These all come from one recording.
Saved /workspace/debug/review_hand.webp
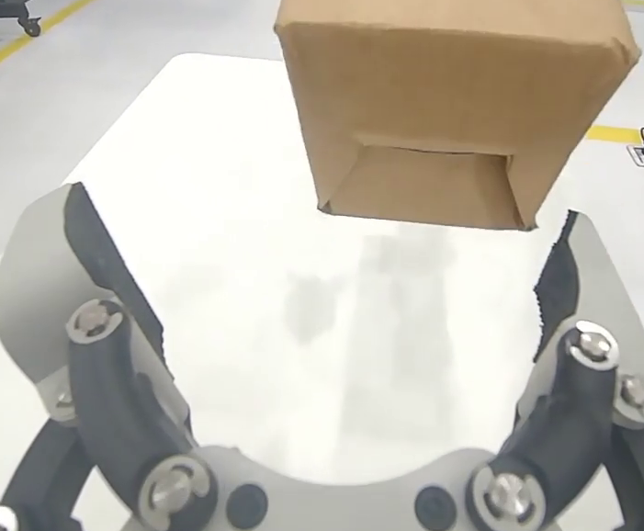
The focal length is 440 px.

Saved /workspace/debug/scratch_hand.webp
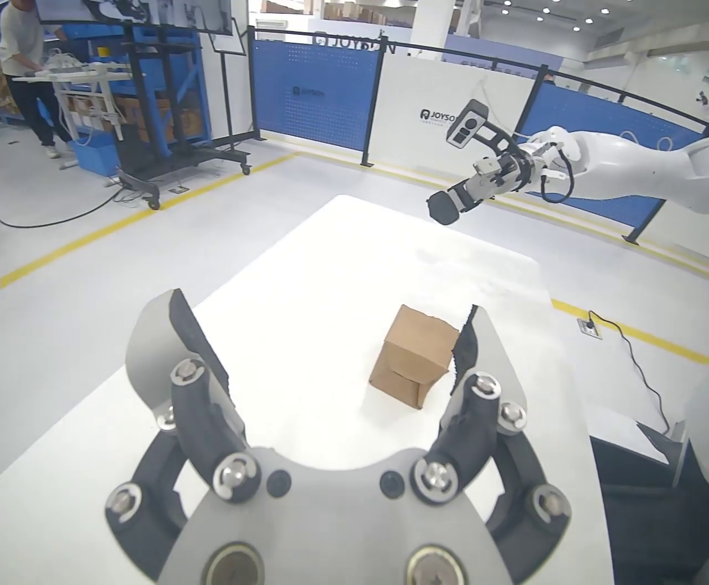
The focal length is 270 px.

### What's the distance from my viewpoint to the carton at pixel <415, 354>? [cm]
Around 28.9 centimetres.

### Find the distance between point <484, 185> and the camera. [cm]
Around 40.1 centimetres.

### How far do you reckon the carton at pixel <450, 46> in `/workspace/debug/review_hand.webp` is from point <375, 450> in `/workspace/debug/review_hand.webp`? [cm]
Around 29.4 centimetres.

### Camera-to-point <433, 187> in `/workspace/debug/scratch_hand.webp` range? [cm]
Around 275.9 centimetres.

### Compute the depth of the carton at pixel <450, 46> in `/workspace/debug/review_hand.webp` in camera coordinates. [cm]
Around 9.3 centimetres.

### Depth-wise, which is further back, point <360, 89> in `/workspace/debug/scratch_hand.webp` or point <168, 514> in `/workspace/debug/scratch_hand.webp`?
Point <360, 89> in `/workspace/debug/scratch_hand.webp`.

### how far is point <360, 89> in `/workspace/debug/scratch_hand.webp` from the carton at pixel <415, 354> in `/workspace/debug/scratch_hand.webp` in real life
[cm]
Around 330.3 centimetres.

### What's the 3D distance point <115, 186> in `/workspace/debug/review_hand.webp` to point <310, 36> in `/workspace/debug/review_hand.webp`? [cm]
Around 46.2 centimetres.

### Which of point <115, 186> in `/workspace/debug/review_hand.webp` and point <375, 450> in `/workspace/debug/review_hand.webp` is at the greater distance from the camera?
Point <115, 186> in `/workspace/debug/review_hand.webp`.

